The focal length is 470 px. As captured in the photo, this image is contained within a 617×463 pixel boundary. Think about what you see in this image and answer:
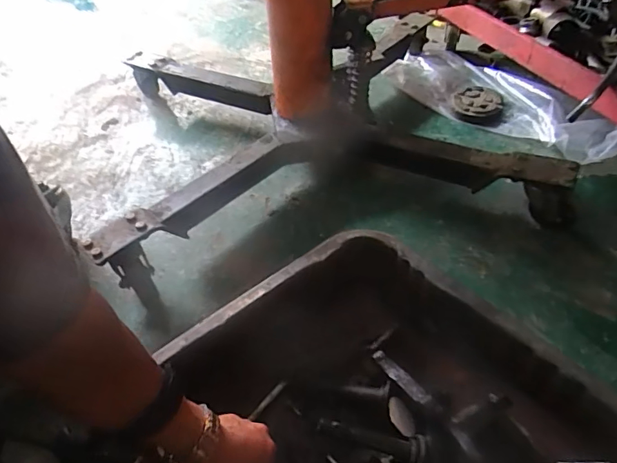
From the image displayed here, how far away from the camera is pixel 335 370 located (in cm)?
61.7

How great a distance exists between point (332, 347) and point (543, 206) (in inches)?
15.73

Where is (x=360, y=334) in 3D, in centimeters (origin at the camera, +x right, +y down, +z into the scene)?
(7.1, 14.1, 64.0)

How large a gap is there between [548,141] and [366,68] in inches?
17.76

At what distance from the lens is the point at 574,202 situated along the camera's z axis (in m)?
0.786

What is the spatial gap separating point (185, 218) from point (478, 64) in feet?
2.732

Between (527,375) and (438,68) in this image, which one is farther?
(438,68)

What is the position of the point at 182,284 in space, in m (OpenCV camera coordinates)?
(-0.208, 0.086, 0.768)

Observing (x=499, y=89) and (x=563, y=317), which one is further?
(x=499, y=89)

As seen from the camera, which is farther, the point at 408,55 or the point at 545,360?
the point at 408,55

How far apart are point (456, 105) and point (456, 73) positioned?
0.461 feet

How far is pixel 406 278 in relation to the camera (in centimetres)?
64.3

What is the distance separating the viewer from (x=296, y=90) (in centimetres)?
87.4

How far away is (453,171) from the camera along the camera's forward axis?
0.805 metres

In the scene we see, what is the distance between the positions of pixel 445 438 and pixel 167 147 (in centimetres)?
81.4

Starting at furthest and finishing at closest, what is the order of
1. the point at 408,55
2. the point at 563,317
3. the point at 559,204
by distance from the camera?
the point at 408,55 > the point at 559,204 > the point at 563,317

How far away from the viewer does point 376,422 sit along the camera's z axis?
57.2 cm

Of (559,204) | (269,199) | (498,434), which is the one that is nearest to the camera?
(498,434)

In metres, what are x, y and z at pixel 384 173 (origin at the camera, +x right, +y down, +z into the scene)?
(0.139, -0.107, 0.854)

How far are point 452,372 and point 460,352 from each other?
32mm

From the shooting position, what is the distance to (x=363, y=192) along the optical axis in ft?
2.809

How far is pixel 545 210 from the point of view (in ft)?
2.408

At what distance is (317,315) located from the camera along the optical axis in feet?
2.181
